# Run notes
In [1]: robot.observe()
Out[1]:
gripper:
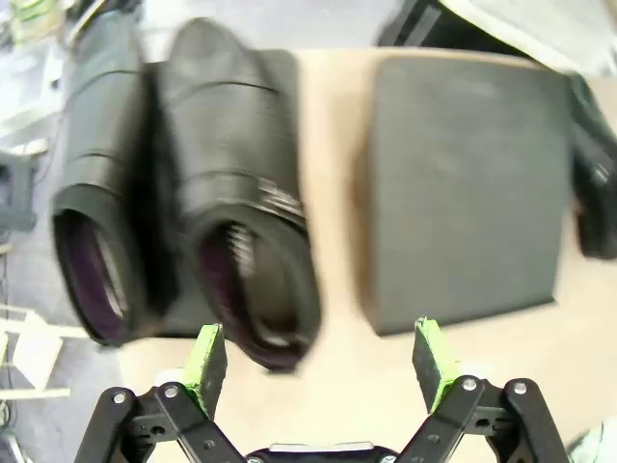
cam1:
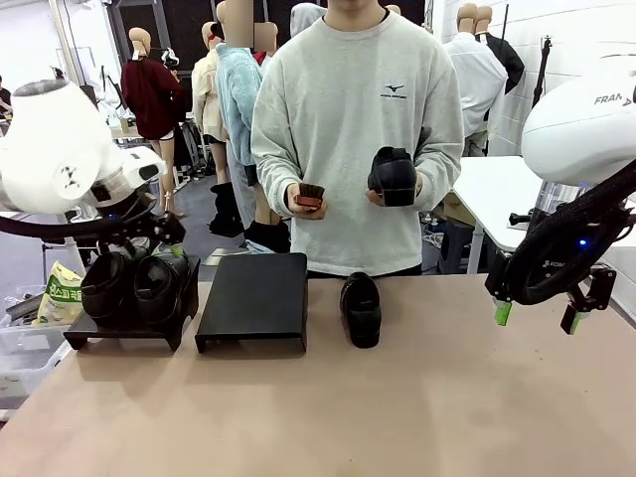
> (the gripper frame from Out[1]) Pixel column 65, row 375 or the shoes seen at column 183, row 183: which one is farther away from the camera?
Pixel column 65, row 375, I'd say.
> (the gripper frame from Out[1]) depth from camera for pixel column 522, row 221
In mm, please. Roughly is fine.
Around 294 mm.
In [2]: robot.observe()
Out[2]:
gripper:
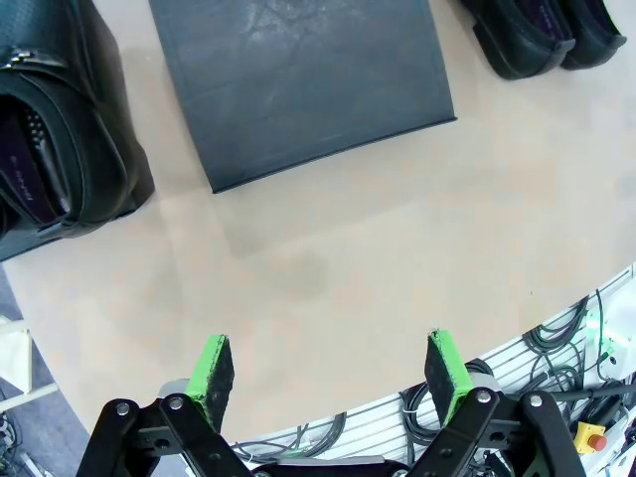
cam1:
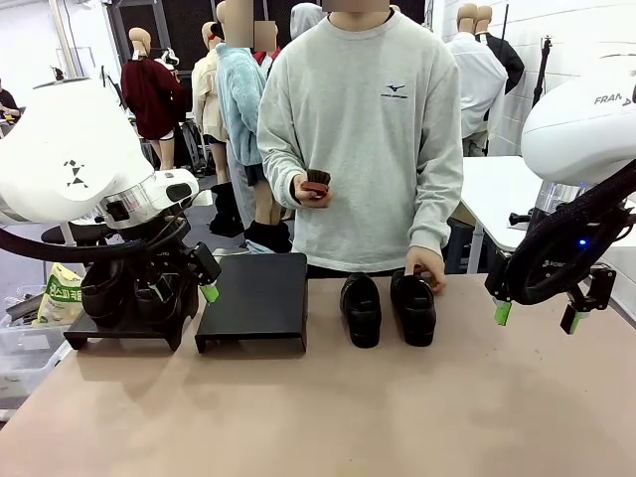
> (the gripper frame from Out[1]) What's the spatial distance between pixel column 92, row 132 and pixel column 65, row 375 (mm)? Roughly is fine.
Looks like 1621 mm.
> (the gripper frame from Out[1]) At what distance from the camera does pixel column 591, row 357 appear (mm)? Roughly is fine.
The camera is 373 mm from pixel column 591, row 357.
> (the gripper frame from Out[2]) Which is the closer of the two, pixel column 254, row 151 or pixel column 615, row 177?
Pixel column 254, row 151, by the look of it.
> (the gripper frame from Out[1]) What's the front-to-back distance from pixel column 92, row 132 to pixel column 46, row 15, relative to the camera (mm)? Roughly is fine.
Close to 895 mm.
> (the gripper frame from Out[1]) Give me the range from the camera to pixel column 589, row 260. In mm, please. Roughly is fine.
About 376 mm from the camera.
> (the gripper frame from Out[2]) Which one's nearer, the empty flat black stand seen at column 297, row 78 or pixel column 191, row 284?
The empty flat black stand seen at column 297, row 78, it seems.
